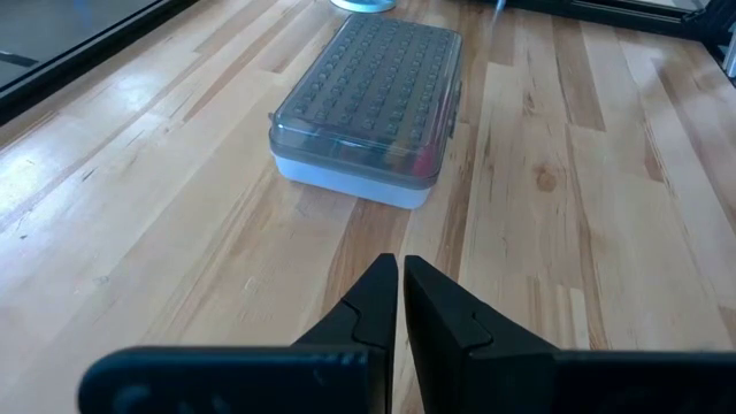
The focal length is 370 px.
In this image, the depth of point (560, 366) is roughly 3.5 centimetres.
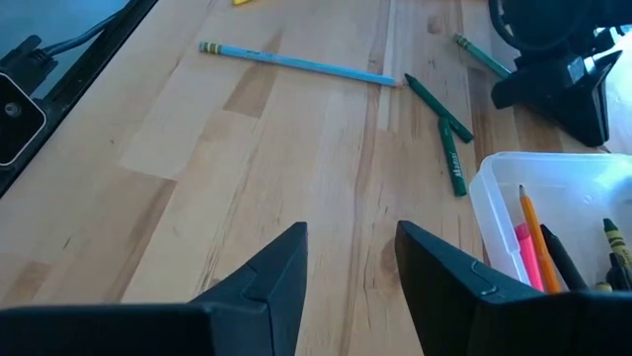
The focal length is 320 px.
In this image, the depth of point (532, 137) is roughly 29.3 centimetres.
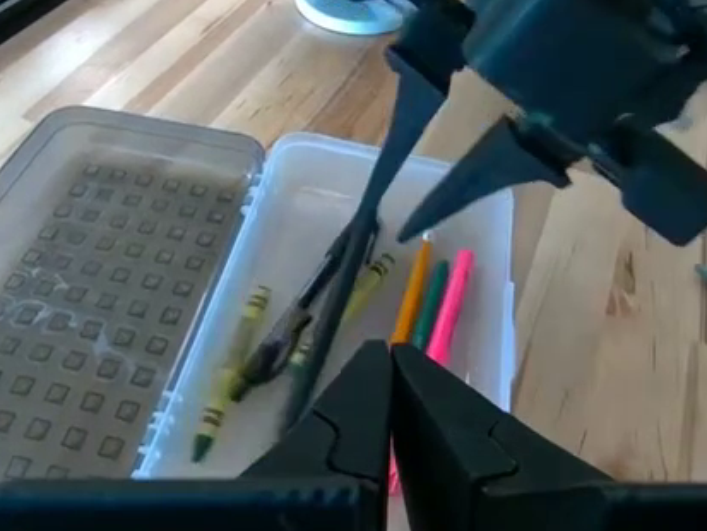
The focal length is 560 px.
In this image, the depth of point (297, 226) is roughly 31.5 centimetres.
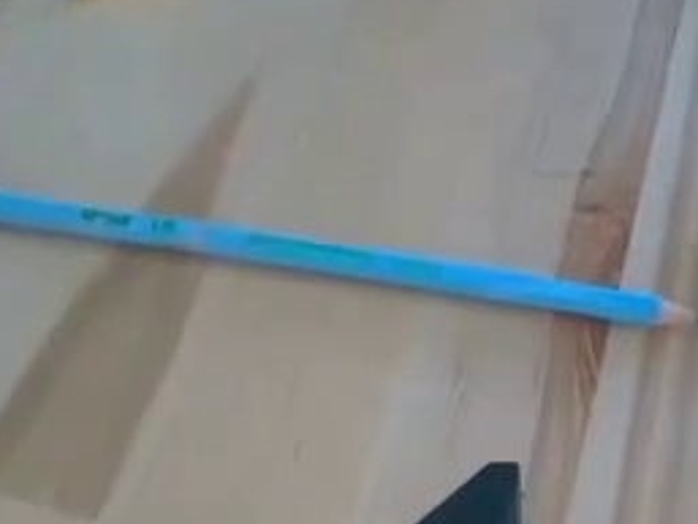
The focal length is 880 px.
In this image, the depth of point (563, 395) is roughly 19.0 centimetres.
